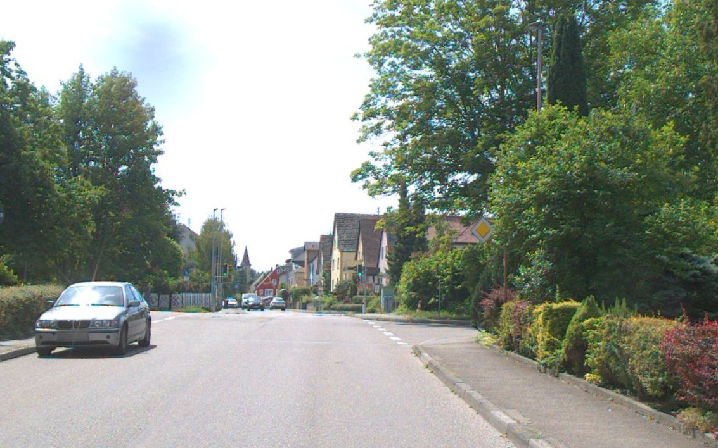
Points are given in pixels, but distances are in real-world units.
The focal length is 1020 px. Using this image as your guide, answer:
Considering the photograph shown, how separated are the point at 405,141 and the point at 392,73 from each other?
10.6 ft

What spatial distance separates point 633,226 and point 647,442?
31.2ft

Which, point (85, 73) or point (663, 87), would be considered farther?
point (85, 73)

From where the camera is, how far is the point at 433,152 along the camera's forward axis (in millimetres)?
41266

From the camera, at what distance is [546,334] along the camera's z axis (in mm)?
15173

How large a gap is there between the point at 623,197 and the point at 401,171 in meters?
29.2

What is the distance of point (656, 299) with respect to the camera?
1709cm

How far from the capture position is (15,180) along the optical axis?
32.3 meters

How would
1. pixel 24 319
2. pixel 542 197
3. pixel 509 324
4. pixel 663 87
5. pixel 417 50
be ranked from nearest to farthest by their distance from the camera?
1. pixel 542 197
2. pixel 509 324
3. pixel 24 319
4. pixel 663 87
5. pixel 417 50

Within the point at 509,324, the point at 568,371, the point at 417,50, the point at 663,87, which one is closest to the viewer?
the point at 568,371

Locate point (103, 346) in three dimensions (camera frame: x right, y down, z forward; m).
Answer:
(-4.91, 2.24, 19.51)

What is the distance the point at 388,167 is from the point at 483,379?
98.5 ft

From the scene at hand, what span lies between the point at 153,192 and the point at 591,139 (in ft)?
166

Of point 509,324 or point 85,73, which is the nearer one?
point 509,324

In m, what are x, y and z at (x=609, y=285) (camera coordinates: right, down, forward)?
(4.17, 0.97, 17.06)

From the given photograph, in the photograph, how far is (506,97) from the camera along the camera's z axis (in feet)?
134

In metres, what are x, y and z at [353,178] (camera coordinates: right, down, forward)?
(-0.22, -1.87, 43.94)

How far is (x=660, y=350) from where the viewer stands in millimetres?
10310

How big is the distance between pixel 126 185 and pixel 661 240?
168 ft

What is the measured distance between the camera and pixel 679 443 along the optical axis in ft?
28.2

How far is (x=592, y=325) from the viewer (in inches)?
506

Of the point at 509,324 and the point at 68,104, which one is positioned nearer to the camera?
the point at 509,324

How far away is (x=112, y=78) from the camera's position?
2563 inches
